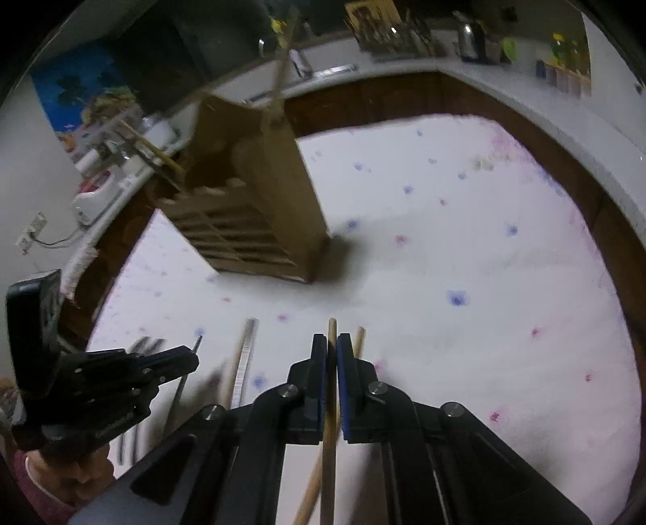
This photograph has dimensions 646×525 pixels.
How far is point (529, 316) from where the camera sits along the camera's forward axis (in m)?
0.140

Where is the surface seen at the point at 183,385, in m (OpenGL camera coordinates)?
(-0.142, -0.107, -0.199)

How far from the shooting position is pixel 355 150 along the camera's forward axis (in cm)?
34.5

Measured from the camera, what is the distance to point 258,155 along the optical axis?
144 mm

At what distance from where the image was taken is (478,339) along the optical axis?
0.148 metres

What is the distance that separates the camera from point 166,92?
122.0 centimetres

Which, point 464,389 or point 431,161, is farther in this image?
point 431,161

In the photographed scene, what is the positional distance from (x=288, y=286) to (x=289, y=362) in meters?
0.075

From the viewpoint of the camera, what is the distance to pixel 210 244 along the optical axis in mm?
230

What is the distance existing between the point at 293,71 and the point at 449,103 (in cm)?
92.6

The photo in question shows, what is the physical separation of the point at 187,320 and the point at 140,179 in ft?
3.737

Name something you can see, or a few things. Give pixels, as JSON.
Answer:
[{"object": "wooden chopstick", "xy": [332, 328]}]

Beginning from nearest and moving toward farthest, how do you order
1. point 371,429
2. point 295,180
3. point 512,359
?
point 371,429
point 512,359
point 295,180

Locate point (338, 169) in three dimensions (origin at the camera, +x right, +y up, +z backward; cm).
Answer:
(1.6, 15.0, -32.6)

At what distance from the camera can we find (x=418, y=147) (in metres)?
0.307

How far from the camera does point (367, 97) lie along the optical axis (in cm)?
81.8

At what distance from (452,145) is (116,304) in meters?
0.623

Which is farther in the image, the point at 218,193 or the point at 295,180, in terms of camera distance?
the point at 295,180
